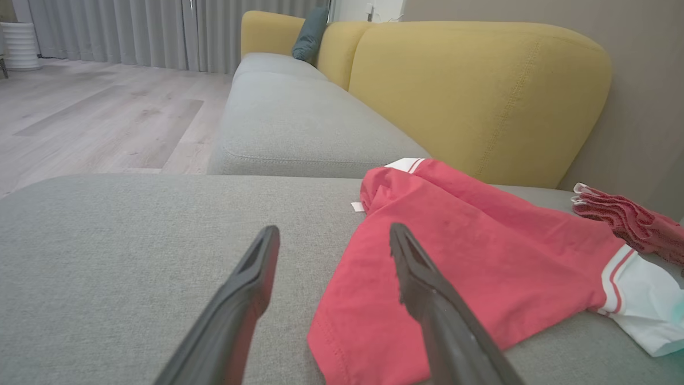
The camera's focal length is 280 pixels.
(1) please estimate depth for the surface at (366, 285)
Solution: 0.226 m.
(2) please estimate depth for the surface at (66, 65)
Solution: 2.616 m.
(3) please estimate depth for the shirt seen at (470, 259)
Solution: 0.276 m.
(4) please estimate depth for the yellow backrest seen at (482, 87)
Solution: 0.673 m.
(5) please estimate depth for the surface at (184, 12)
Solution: 2.991 m.
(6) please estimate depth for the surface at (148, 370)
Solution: 0.159 m.
